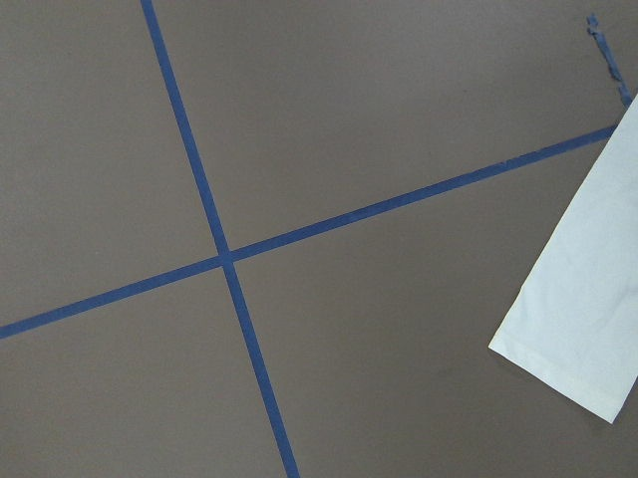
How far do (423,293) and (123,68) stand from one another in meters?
0.343

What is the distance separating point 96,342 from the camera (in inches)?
15.62

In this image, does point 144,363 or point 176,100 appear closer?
point 144,363

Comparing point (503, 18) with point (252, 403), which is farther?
point (503, 18)

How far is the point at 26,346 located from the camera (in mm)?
396

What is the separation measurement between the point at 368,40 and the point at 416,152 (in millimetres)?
118

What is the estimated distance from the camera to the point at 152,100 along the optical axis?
42.6cm

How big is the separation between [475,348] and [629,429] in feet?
0.485

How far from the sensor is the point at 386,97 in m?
0.430

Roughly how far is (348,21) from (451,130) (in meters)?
0.143

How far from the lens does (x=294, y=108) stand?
42.8cm

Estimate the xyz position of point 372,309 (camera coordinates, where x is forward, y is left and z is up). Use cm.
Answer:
(40.4, -4.6, -5.9)

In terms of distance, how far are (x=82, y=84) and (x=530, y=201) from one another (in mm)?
425

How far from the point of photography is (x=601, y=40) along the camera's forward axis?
0.442 m

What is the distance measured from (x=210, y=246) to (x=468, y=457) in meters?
0.284

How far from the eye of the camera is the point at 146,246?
1.340 ft

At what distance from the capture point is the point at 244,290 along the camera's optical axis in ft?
1.328

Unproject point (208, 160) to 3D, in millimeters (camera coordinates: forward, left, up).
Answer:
(420, 100, 73)

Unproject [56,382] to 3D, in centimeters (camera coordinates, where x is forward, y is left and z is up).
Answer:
(39.2, 22.3, -12.0)

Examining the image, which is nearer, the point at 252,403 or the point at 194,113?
the point at 252,403

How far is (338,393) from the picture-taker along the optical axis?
394 millimetres
